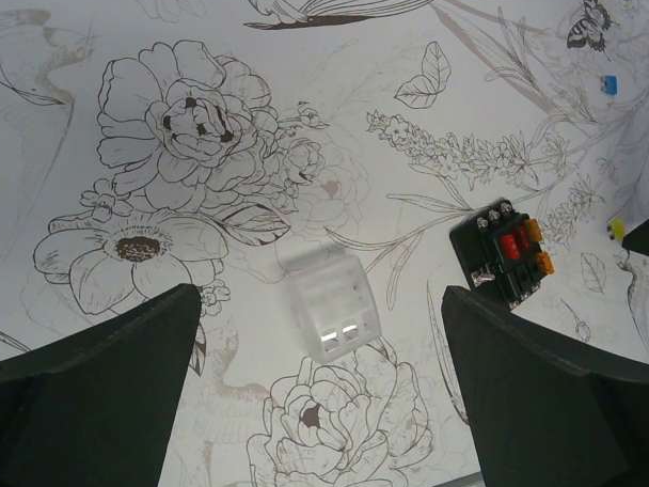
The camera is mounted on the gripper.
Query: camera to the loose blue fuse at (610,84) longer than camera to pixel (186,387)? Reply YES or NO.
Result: YES
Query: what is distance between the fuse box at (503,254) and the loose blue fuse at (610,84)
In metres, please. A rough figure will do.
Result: 0.25 metres
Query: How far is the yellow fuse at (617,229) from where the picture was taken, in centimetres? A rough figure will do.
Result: 42 centimetres
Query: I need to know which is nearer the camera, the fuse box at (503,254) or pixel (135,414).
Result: pixel (135,414)
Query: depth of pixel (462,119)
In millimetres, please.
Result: 340 millimetres
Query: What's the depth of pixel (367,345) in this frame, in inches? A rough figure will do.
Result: 12 inches
